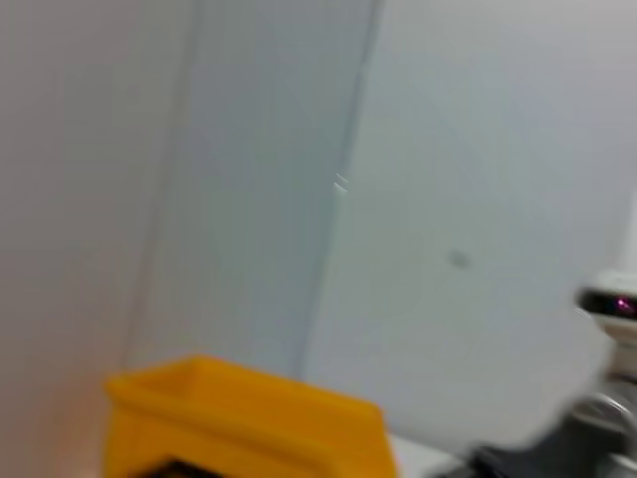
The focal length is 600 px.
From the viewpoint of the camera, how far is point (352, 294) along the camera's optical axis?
90.8 cm

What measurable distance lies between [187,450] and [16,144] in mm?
244

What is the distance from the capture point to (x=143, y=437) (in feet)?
1.47

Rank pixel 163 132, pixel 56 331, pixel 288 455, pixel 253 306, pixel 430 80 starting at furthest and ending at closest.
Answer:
pixel 430 80 > pixel 253 306 > pixel 163 132 > pixel 56 331 > pixel 288 455

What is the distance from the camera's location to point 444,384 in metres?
0.85

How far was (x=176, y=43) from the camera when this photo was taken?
55.0cm

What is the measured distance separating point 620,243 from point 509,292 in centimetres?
15.0

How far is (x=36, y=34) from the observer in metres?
0.42

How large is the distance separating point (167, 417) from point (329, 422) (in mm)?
154

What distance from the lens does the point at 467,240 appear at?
2.790 ft

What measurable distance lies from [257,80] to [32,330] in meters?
0.36

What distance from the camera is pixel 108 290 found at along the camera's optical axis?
0.53 metres

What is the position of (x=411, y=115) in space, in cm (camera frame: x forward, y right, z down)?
(89.0, 14.6, -18.6)

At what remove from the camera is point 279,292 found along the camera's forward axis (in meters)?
0.82

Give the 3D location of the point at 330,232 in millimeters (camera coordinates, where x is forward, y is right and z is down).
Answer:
(926, 29, -14)

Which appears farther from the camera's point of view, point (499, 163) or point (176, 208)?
point (499, 163)

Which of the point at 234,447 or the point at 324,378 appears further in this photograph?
the point at 324,378

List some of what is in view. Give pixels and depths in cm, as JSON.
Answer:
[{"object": "yellow bin", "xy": [250, 429], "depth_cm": 41.6}]
